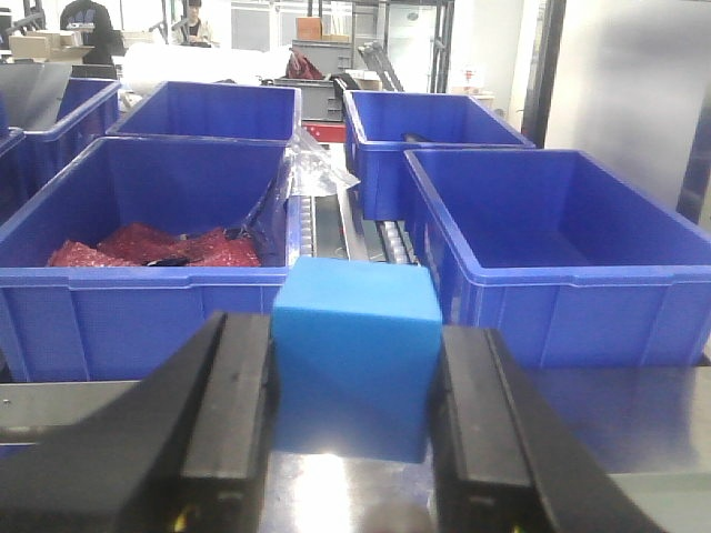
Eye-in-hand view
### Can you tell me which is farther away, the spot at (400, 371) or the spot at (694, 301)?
the spot at (694, 301)

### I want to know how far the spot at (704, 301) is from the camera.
66.7 centimeters

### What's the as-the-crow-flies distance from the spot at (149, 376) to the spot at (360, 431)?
4.6 centimeters

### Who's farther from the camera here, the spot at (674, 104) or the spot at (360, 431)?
the spot at (674, 104)

